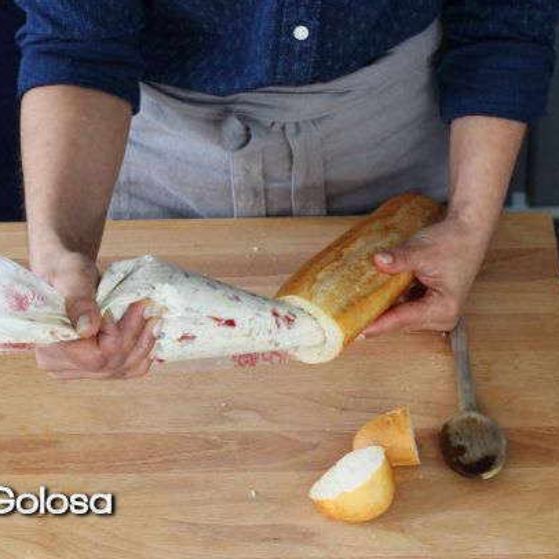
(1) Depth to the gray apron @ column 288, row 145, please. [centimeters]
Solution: 181 centimeters from the camera.
